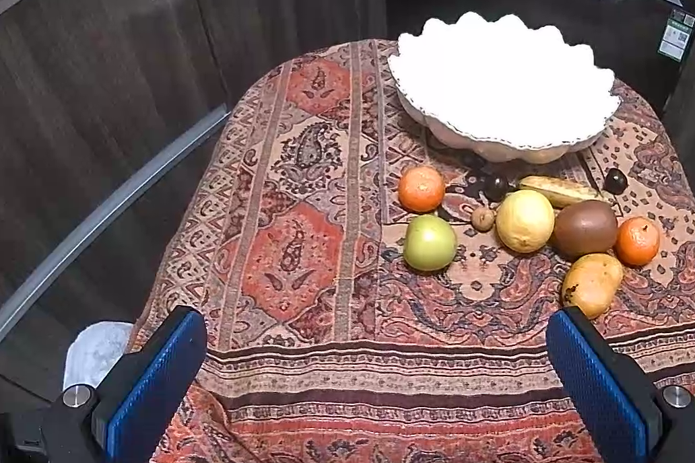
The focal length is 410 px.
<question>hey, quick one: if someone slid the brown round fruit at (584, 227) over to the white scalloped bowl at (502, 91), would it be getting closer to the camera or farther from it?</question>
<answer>farther</answer>
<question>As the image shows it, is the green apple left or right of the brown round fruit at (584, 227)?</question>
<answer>left</answer>
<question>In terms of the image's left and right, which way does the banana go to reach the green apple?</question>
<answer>left</answer>
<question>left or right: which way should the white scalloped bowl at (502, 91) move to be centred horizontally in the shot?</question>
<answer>left</answer>
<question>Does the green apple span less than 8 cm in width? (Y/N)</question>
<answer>Y</answer>
